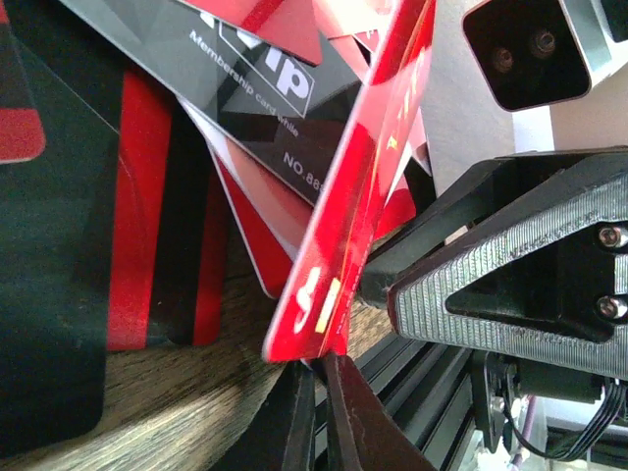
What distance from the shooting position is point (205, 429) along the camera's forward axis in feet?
0.270

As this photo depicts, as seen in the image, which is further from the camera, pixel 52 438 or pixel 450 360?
pixel 450 360

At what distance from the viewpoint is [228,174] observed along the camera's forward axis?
0.080 meters

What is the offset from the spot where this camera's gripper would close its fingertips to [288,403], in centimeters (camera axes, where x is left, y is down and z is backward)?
(0.6, -0.5, 2.7)

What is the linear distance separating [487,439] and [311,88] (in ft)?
0.858

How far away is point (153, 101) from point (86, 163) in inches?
0.75

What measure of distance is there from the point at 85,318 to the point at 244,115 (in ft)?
0.159

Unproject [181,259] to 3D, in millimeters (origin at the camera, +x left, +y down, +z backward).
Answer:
(28, 4, -79)

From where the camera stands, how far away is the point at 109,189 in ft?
0.219

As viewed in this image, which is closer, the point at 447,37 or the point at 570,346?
the point at 570,346

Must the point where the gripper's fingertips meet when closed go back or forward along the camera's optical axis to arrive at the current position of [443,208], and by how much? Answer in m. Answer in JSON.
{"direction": "forward", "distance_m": 0.046}

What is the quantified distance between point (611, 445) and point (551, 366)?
0.387 metres

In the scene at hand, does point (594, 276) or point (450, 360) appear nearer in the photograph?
point (594, 276)

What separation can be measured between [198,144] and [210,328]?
0.131 feet

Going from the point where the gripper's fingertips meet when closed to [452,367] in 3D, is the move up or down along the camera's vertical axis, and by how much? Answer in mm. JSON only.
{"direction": "down", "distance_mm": 41}

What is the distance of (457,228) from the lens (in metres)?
0.143

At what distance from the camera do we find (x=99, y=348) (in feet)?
0.210

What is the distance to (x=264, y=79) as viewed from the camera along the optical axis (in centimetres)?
8.4

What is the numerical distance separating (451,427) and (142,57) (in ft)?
0.756

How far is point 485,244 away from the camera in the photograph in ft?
0.347

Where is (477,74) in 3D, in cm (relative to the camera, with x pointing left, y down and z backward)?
(-15.0, -15.5, -35.8)

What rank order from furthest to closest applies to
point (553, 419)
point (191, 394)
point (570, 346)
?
1. point (553, 419)
2. point (570, 346)
3. point (191, 394)

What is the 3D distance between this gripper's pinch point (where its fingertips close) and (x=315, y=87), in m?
0.073

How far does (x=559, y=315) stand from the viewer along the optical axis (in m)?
0.124

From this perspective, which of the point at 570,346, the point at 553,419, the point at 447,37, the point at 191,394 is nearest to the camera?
the point at 191,394

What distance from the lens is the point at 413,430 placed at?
0.174 m

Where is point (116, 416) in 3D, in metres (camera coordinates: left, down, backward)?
(0.035, 0.031, -0.066)
